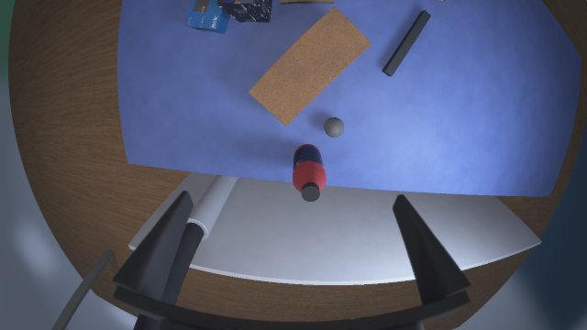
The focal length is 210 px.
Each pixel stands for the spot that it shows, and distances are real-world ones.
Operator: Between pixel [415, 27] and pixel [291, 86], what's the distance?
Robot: ~12.0 inches
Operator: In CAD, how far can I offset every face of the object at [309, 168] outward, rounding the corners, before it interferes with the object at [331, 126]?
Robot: ~1.6 inches
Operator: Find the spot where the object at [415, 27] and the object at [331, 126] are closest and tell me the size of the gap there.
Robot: ~5.6 inches
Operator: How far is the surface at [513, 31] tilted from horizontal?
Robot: ~0 degrees
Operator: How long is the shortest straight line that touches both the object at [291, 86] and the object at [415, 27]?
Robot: ~2.5 inches
